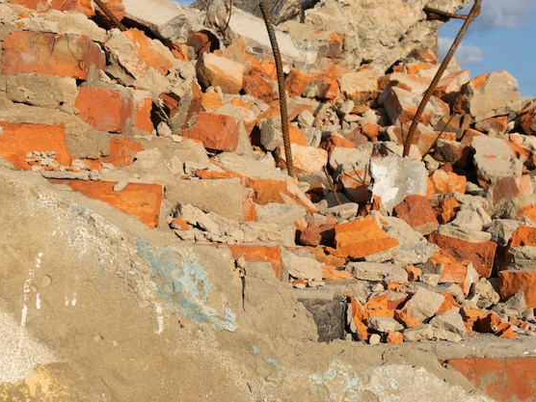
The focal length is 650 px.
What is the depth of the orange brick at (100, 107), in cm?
334.2
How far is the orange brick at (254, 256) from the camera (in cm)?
289.6
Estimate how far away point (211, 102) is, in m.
6.008
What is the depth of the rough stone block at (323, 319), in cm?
278.9
